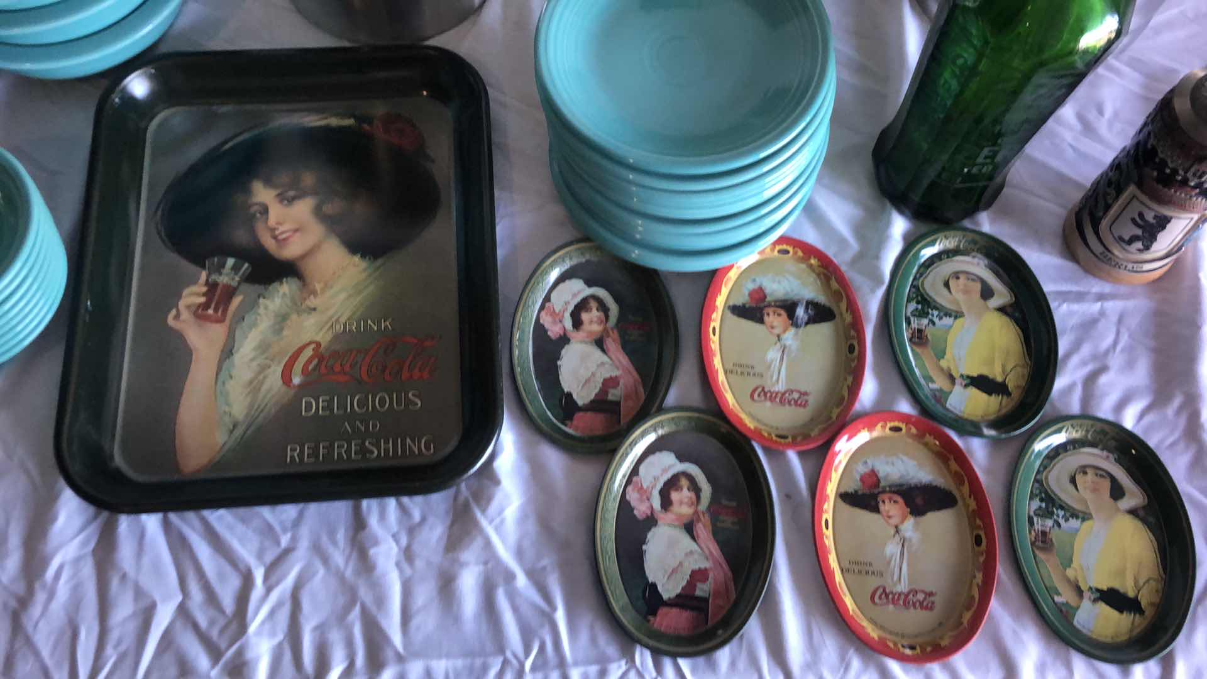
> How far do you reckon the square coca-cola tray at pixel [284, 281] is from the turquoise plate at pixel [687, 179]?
Roughly 0.277 meters.
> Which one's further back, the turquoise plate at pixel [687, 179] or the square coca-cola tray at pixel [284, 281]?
Looks like the square coca-cola tray.
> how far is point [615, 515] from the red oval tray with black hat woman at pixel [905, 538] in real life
I get 0.179 meters.
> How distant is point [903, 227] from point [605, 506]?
Approximately 0.284 meters.
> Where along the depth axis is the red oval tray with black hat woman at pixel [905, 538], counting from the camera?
Depth: 0.639 meters.
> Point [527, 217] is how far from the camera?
0.710 meters or so.
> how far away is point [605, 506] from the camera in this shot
0.635 meters from the camera.
